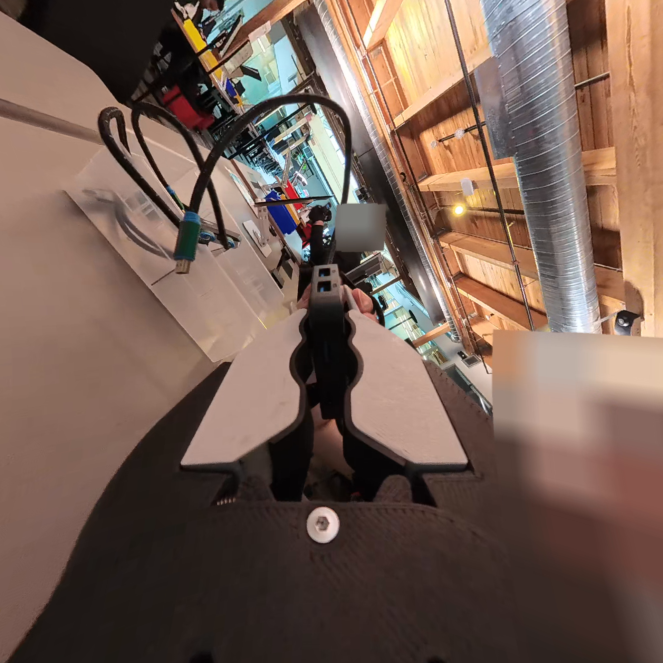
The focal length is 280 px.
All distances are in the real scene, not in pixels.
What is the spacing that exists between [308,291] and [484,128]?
456.9cm

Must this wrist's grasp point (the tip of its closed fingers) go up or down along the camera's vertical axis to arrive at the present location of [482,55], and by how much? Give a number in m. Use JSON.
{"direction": "up", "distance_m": 2.614}

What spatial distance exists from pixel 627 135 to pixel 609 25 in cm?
60.3

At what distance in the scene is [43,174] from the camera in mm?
304

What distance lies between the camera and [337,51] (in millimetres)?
4592

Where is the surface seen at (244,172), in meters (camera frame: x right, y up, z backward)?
(-0.567, 1.043, -1.824)

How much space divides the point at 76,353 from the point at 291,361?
0.819 feet

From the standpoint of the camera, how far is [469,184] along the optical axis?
3.894 m

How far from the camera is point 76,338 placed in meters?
0.244

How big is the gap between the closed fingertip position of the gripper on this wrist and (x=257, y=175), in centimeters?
269.5

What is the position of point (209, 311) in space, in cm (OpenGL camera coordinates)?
(-16.4, 2.6, -37.3)

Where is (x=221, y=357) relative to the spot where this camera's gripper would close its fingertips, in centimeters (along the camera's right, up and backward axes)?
(-16.1, -4.8, -26.3)

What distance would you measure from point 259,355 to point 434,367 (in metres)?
0.059

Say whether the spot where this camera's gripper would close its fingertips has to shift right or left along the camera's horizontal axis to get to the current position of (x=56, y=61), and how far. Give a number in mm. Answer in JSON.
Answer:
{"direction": "left", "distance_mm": 437}

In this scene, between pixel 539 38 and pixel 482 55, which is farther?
pixel 482 55

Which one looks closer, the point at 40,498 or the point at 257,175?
the point at 40,498

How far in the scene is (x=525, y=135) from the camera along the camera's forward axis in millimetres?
2067

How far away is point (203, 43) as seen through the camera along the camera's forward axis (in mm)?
3150

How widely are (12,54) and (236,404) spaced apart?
604mm

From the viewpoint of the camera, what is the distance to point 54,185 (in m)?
0.311

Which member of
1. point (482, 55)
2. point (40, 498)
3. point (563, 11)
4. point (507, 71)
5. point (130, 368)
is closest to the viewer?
point (40, 498)

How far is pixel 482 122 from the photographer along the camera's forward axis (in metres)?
3.401

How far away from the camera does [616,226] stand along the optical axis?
2703 mm

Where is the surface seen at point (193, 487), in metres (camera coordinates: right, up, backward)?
(-0.029, -0.033, -0.059)

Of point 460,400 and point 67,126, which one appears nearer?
point 460,400

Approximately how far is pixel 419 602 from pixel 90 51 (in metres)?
1.115

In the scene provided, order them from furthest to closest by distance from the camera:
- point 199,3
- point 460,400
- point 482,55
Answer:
point 199,3, point 482,55, point 460,400
